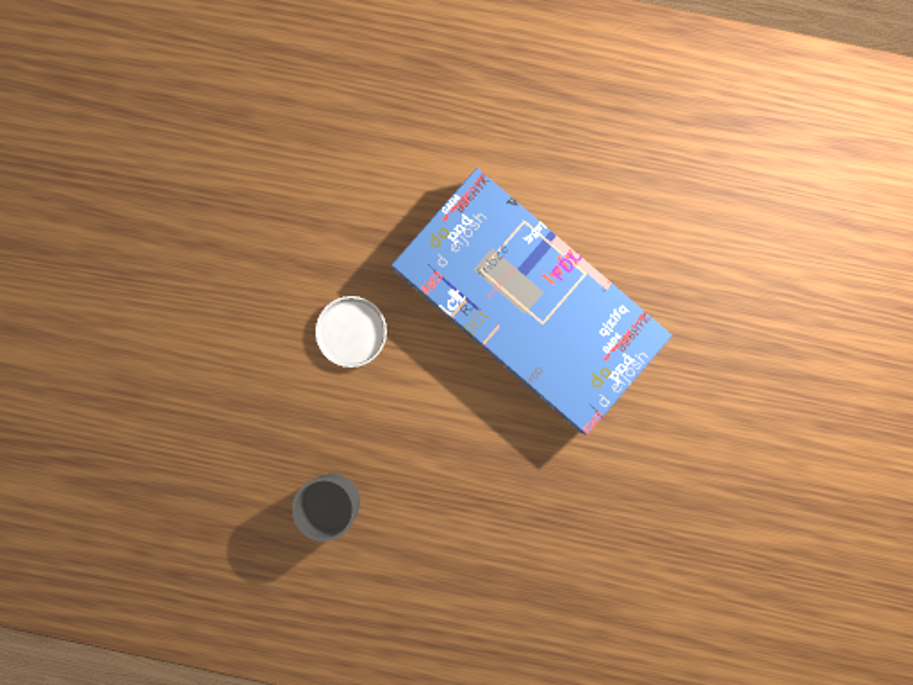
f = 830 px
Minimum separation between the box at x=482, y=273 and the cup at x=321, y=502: 0.163 metres
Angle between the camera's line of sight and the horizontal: 87 degrees
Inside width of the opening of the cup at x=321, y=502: 0.047 metres
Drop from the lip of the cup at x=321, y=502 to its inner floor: 0.042 metres
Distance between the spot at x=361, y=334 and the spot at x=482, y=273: 0.124 metres
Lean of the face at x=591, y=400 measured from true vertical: 90 degrees
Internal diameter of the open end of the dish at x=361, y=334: 0.059 metres
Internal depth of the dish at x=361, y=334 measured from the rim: 0.008 metres
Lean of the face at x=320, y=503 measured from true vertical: 90 degrees
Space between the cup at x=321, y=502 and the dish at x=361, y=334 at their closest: 0.094 metres
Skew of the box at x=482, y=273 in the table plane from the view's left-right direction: 41 degrees
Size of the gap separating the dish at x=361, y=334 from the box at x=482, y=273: 0.034 metres
